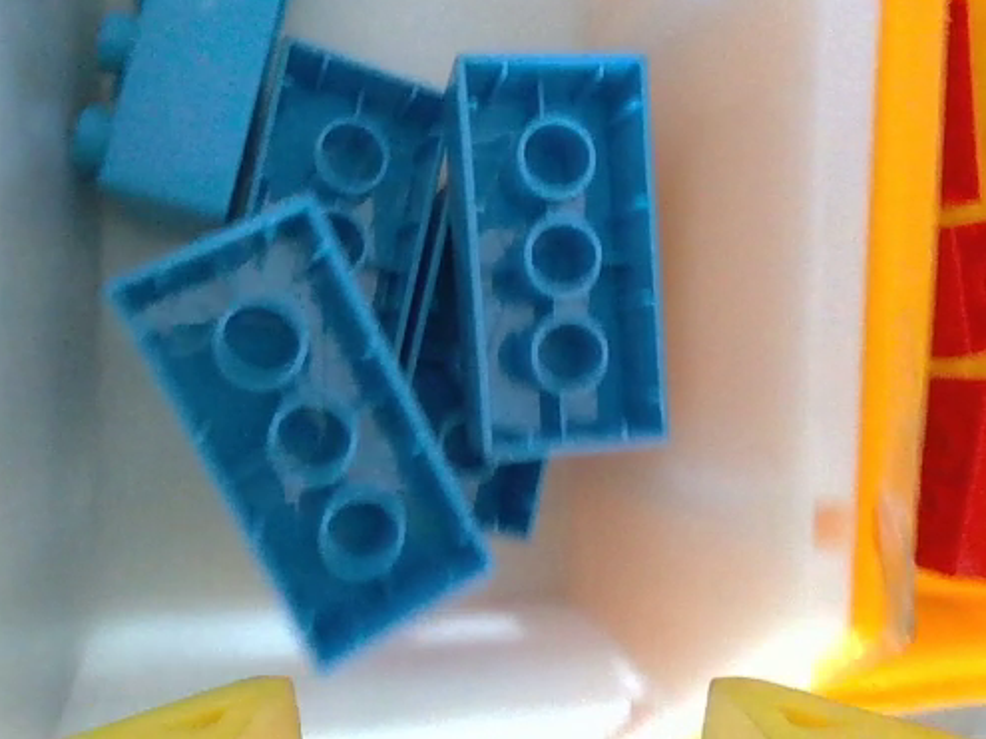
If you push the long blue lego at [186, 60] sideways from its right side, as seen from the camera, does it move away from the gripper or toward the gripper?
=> Away from the gripper
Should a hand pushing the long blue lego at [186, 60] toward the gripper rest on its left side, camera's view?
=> Yes
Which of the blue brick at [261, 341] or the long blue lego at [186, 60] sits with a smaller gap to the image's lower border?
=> The blue brick
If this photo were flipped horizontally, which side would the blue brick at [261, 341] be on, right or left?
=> Right
